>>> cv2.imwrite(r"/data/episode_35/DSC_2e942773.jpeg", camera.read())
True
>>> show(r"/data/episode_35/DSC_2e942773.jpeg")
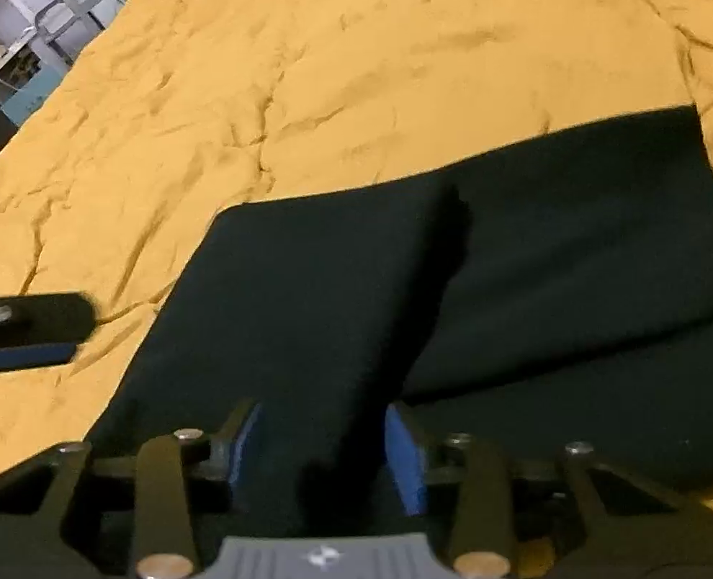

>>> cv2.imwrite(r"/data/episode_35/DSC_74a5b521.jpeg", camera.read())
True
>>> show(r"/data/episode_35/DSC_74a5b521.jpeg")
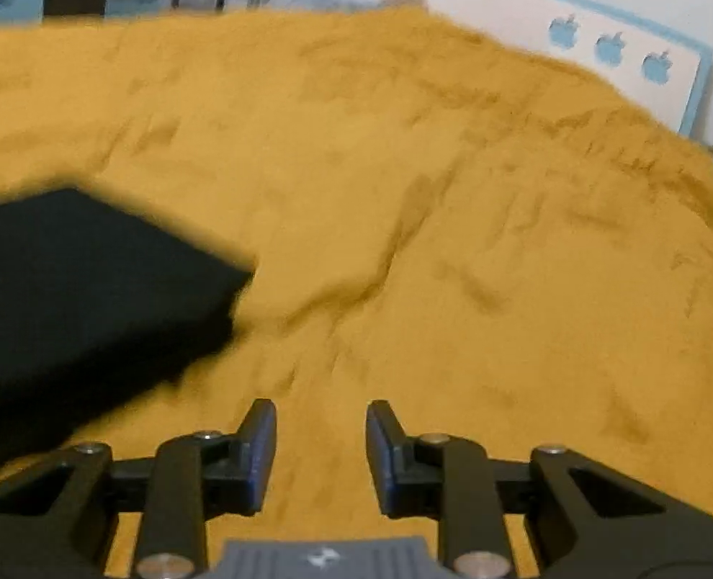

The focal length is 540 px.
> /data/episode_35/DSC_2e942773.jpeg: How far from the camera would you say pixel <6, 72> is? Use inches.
65.8 inches
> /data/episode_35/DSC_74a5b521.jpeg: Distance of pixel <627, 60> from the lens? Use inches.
56.4 inches
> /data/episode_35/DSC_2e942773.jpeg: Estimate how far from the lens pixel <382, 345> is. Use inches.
7.4 inches
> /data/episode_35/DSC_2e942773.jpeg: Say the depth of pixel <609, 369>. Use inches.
7.3 inches
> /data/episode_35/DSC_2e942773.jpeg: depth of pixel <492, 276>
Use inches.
8.0 inches
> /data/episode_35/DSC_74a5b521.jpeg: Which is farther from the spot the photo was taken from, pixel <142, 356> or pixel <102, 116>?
Pixel <102, 116>
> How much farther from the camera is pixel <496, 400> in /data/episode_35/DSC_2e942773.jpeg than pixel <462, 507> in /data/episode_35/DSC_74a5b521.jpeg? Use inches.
4.2 inches
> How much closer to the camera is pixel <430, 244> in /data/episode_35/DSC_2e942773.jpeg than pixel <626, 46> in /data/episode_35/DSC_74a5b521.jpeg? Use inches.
47.5 inches
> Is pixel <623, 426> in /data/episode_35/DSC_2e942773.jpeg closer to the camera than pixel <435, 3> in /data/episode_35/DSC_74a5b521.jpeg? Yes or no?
Yes
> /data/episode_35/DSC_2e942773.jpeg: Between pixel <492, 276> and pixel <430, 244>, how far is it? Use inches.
1.1 inches
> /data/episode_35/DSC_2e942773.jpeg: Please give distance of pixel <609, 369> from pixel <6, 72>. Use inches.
89.4 inches
